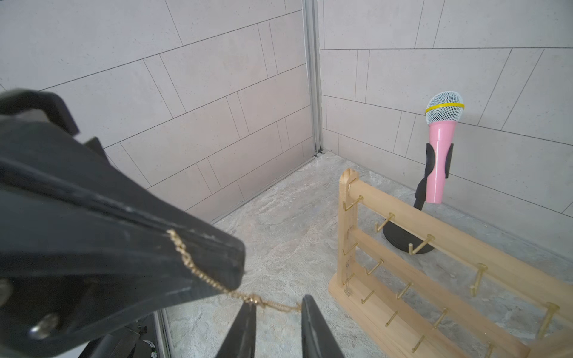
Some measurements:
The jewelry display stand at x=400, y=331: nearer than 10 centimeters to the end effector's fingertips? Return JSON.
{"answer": false}
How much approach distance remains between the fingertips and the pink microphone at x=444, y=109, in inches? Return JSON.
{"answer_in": 11.3}
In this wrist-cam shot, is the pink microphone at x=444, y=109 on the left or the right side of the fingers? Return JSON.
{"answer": "right"}
